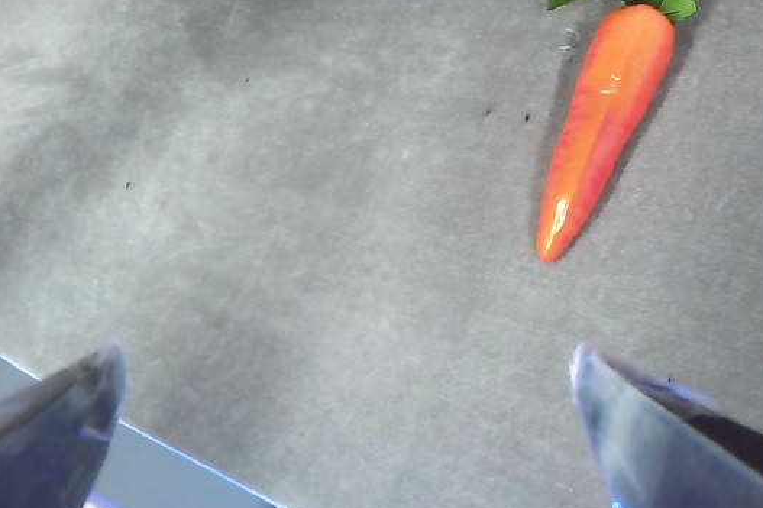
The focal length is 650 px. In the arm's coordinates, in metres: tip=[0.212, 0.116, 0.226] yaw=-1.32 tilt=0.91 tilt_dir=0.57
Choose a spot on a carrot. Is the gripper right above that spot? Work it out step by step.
Carrot: at (604, 125)
Spot straight below the gripper: (520, 483)
Gap right in the image ≈ 0.066 m
Gap up in the image ≈ 0.166 m
Image right, in the arm's axes = (cos(yaw), sin(yaw)) = (cos(-1.32), sin(-1.32)) = (0.248, -0.969)
Image up, in the arm's axes = (-sin(yaw), cos(yaw)) = (0.969, 0.248)
Move = gap right * image right + gap up * image up = 0.066 * (0.248, -0.969) + 0.166 * (0.969, 0.248) = (0.177, -0.023) m
New position = tip + move = (0.212, 0.116) + (0.177, -0.023) = (0.389, 0.093) m
Distance to move = sqrt(0.177^2 + (-0.023)^2) = 0.178 m
Lined up (within 0.02 m)? 0.178 >= 0.02, so no
